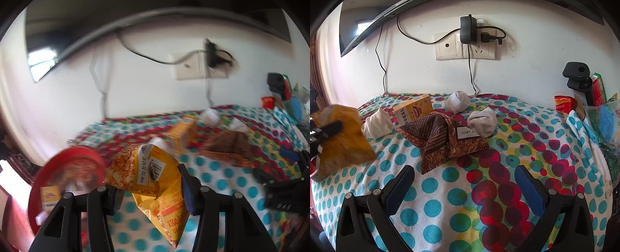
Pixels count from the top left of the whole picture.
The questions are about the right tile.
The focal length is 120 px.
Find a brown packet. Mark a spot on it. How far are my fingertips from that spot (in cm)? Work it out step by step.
Where the fingertips would meet: pixel (465, 164), depth ≈ 12.9 cm
Brown packet: pixel (444, 139), depth ≈ 14.0 cm
Forward = object depth - fingertip depth = 14.0 - 12.9 = 1.1 cm
Right of the fingertips ≈ -2.5 cm
Down from the fingertips ≈ -2.7 cm
Straight-line distance = sqrt(forward^2 + right^2 + down^2) = sqrt(1.1^2 + (-2.5)^2 + (-2.7)^2) = 3.8 cm
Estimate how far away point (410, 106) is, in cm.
22.8
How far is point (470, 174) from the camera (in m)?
0.158
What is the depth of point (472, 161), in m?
0.174
